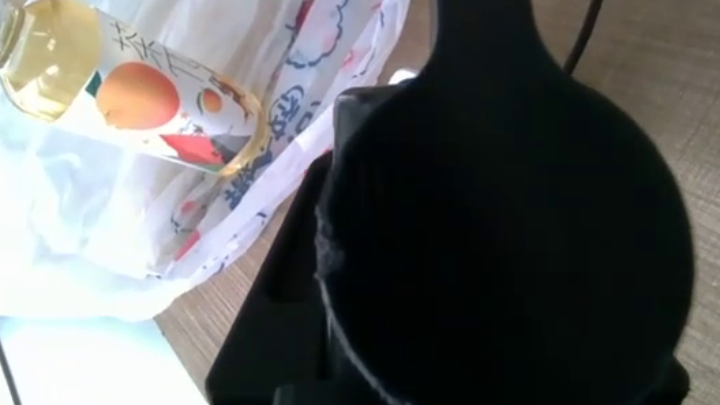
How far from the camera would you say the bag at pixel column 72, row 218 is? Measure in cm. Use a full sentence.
Looking through the camera, the bag at pixel column 72, row 218 is about 34.5 cm away.
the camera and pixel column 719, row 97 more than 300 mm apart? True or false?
False.
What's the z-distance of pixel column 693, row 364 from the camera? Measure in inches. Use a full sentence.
The camera sees pixel column 693, row 364 at a depth of 6.5 in.
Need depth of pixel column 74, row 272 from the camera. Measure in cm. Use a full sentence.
The distance between the lens and pixel column 74, row 272 is 29.6 cm.
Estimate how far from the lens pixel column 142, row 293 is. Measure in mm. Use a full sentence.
The z-distance from the camera to pixel column 142, row 293 is 259 mm.
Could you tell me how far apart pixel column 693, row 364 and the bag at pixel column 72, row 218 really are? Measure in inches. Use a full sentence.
The distance of pixel column 693, row 364 from the bag at pixel column 72, row 218 is about 15.5 in.
